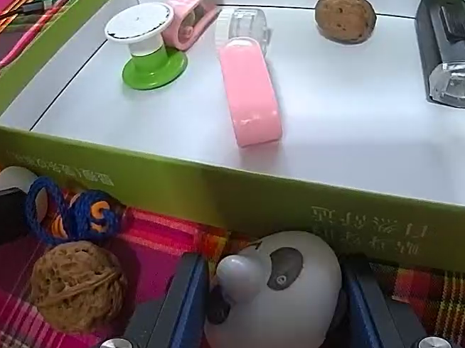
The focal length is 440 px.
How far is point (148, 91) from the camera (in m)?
0.204
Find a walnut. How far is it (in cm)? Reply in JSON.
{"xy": [77, 285], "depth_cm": 11.5}
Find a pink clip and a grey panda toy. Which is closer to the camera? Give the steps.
Pink clip: at (249, 91), depth ≈ 16.1 cm
Grey panda toy: at (276, 310), depth ≈ 10.4 cm
Depths: 10.4 < 16.1
Answer: grey panda toy
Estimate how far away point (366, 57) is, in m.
0.200
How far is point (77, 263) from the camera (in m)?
0.119
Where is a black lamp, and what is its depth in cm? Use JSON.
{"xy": [454, 51], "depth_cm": 16.5}
